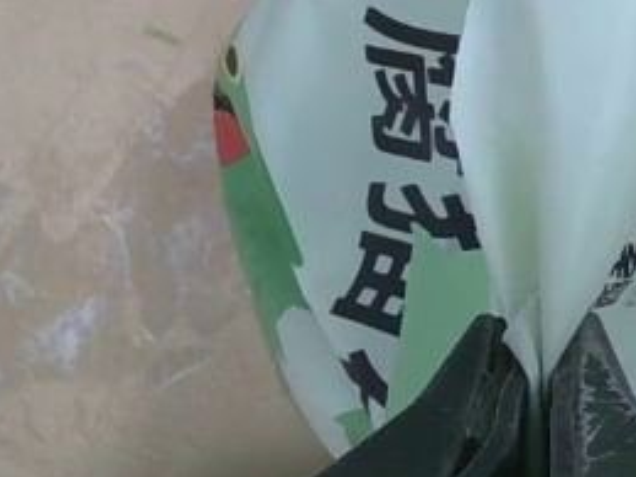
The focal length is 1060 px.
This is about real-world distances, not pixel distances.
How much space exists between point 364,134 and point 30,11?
0.20m

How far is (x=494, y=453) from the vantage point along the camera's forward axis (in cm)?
9.5

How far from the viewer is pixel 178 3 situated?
1.200ft

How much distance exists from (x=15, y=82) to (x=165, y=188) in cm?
6.1

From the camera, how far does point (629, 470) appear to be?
87mm

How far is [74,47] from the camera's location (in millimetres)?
372

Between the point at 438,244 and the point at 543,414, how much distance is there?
94 millimetres

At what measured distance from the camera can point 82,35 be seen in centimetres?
37.1

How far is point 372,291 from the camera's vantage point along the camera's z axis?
214 millimetres

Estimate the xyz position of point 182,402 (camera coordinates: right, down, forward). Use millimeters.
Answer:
(-39, 50, 354)

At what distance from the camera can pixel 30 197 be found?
370 millimetres

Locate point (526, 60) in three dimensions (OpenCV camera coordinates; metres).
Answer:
(0.026, -0.022, 0.128)

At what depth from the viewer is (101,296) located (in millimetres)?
362

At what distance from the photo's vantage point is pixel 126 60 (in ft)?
1.21

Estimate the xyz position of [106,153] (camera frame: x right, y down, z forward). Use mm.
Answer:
(-64, -28, 366)
